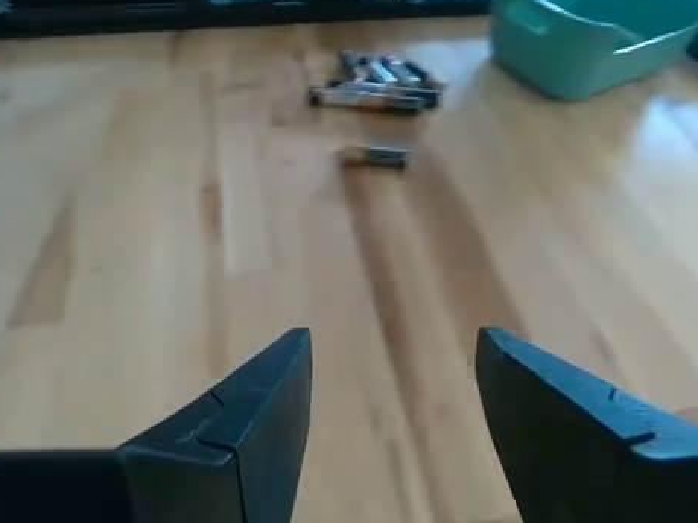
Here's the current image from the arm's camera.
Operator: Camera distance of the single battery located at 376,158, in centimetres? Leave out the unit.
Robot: 38.0
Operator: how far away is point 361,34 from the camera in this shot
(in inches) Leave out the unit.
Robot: 20.5
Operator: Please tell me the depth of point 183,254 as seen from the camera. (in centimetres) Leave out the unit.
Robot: 31.9
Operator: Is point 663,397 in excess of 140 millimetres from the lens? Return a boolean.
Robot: True
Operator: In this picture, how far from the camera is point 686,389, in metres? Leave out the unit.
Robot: 0.271
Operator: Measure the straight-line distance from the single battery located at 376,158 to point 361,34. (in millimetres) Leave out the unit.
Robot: 215
